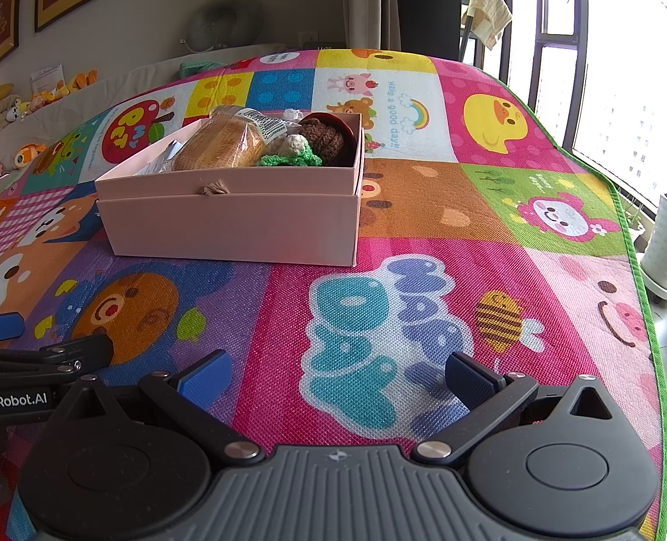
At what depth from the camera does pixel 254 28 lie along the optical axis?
3.226 feet

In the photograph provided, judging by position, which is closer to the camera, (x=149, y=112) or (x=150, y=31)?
(x=149, y=112)

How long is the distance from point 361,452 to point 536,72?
11.264ft

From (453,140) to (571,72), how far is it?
8.442 feet

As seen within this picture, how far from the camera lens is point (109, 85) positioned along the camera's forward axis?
0.957 metres

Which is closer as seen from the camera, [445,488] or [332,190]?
[445,488]

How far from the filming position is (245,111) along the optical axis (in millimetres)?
224

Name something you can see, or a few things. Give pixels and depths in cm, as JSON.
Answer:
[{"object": "play mat", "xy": [421, 227], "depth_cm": 26.3}]

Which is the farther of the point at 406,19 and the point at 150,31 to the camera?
the point at 150,31

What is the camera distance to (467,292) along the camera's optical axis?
0.648 feet

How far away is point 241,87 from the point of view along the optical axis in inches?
17.51

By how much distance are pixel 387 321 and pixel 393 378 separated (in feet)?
0.126

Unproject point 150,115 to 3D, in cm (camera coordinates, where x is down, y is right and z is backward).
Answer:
(-26.1, -30.5, -43.7)

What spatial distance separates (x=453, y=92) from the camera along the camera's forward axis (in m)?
0.440

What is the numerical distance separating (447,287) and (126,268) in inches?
9.39

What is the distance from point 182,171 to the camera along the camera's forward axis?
187 millimetres

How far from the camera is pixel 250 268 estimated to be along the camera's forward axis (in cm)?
21.8

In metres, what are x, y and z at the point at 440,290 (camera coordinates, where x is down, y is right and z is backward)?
(0.012, 0.068, -0.199)
